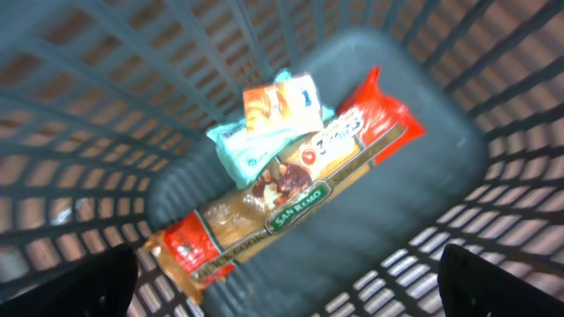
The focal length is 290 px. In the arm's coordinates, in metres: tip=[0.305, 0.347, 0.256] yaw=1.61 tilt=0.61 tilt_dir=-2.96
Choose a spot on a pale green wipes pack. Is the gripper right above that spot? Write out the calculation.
Pale green wipes pack: pixel (245, 153)
Spot straight below the gripper: (301, 221)
Error right in the picture ≈ -0.060 m
Error up in the picture ≈ 0.071 m
Picture right, in the arm's axes = (cos(yaw), sin(yaw)) = (cos(1.61), sin(1.61)) = (-0.039, 0.999)
Picture up, in the arm's axes = (-sin(yaw), cos(yaw)) = (-0.999, -0.039)
Move = error right × picture right + error up × picture up = -0.060 × (-0.039, 0.999) + 0.071 × (-0.999, -0.039) = (-0.069, -0.063) m
Target = tip + move = (0.305, 0.347) + (-0.069, -0.063) = (0.236, 0.284) m
Distance to move = √((-0.069)² + (-0.063)²) = 0.093 m
Lined up (within 0.02 m)? 0.093 ≥ 0.02, so no
